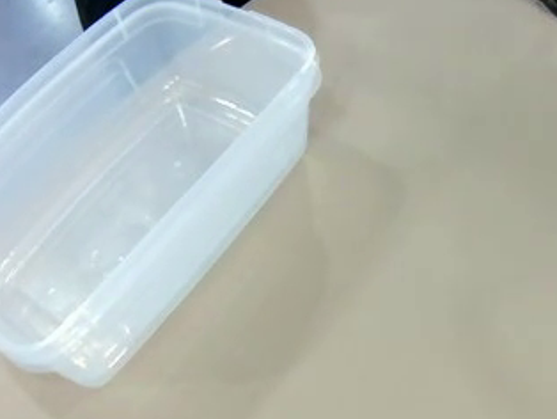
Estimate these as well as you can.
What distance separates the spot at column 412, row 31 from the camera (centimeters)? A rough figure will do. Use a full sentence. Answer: The distance between the lens and the spot at column 412, row 31 is 67 centimeters.
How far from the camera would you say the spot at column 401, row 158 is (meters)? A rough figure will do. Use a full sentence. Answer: From the viewpoint of this photo, the spot at column 401, row 158 is 0.57 meters away.
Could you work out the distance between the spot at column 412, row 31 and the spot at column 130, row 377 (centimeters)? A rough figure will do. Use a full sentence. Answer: The real-world distance between the spot at column 412, row 31 and the spot at column 130, row 377 is approximately 45 centimeters.
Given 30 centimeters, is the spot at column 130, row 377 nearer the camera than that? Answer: no
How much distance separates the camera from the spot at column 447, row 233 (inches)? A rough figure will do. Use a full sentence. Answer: The spot at column 447, row 233 is at a depth of 20 inches.
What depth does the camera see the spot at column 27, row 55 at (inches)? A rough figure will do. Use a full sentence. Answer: The range from the camera to the spot at column 27, row 55 is 86 inches.
